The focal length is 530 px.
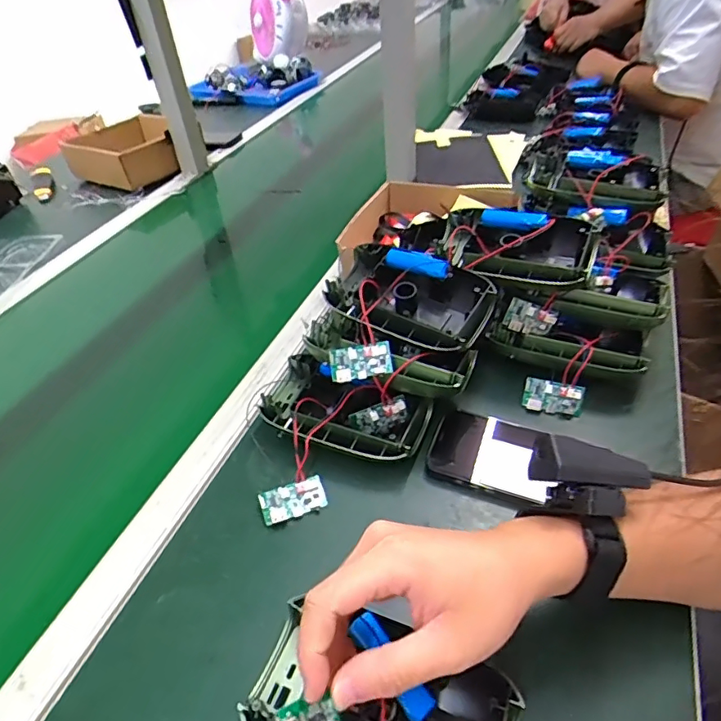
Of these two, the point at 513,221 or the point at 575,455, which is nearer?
the point at 575,455

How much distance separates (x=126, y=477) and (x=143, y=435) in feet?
0.317

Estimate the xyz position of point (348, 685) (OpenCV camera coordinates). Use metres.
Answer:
(-0.006, 0.156, 0.254)

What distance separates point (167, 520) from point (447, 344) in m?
0.290

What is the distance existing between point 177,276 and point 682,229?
1.182m

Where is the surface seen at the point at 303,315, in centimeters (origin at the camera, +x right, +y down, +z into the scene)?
(-7.2, -5.7, 66.4)

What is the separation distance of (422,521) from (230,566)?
16.1 centimetres

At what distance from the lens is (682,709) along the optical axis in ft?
1.081

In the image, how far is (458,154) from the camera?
3.283 ft

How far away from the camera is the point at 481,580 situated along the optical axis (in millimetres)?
278

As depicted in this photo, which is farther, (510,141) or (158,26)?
(510,141)

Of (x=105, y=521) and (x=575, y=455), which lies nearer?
(x=575, y=455)

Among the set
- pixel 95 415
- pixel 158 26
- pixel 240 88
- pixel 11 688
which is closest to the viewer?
pixel 11 688

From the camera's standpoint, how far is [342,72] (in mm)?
1374

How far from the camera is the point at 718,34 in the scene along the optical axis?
96.2cm

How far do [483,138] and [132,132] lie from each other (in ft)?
2.451

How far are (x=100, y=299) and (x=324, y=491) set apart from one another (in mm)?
827

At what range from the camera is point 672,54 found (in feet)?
3.286

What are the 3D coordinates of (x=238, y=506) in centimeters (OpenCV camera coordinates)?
(-10.7, 12.8, 46.2)

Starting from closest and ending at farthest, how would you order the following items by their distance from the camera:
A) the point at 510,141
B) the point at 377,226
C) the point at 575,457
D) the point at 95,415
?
1. the point at 575,457
2. the point at 377,226
3. the point at 510,141
4. the point at 95,415

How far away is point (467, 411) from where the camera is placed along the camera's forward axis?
1.704 ft

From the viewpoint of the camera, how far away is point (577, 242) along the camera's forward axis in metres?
0.537

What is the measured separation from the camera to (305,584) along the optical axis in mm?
421
